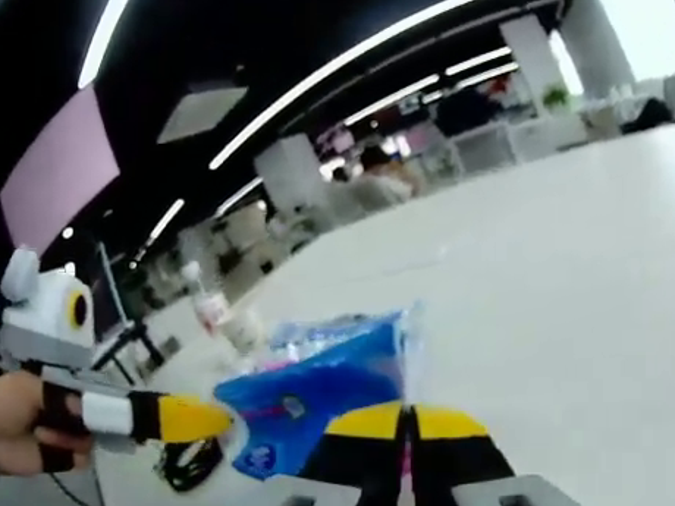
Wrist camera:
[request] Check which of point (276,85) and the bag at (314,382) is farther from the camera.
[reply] point (276,85)
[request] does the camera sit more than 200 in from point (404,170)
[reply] no
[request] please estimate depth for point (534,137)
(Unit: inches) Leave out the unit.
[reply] 95.3
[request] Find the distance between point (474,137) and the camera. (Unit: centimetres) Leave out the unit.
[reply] 186.0
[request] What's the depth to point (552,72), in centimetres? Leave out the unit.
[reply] 358.9
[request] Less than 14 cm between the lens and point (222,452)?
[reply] no
